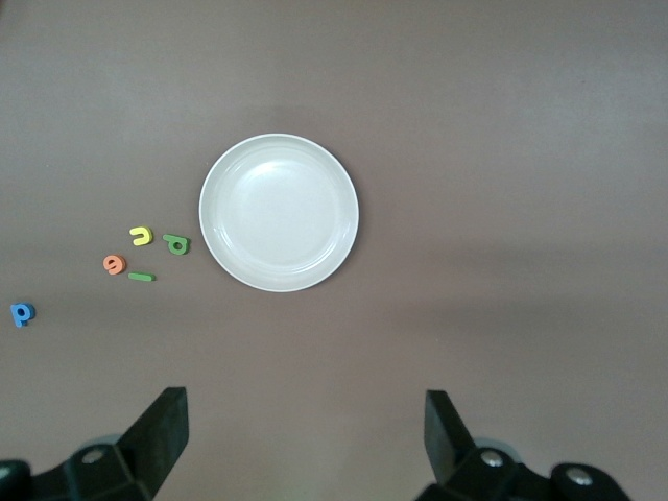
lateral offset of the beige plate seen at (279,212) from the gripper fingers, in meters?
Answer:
left: 0.060 m
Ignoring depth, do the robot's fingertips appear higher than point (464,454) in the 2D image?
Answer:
yes
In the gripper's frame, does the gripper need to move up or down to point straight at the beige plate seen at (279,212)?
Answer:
up
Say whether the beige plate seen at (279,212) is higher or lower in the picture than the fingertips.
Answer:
higher
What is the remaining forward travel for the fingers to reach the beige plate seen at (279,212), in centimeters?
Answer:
around 37.0 cm
